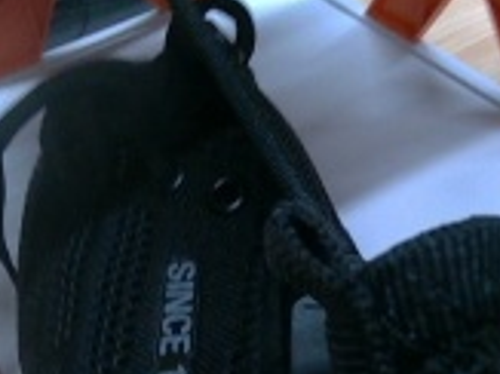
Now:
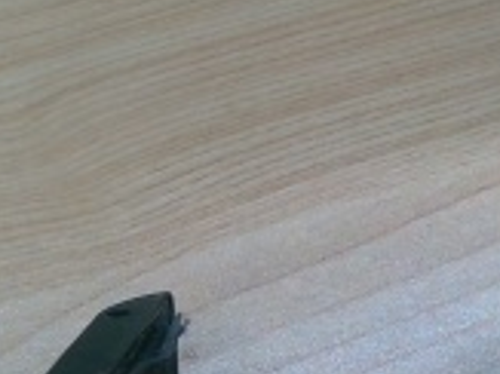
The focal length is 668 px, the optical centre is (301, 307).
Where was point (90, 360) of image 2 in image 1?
on the gripper
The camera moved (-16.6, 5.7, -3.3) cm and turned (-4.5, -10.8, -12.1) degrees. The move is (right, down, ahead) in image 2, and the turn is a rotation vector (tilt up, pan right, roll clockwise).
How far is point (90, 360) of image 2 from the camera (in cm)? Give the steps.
In image 1: it moves with the camera, so can't triangulate
Depth by eye ≈ 8.1 cm
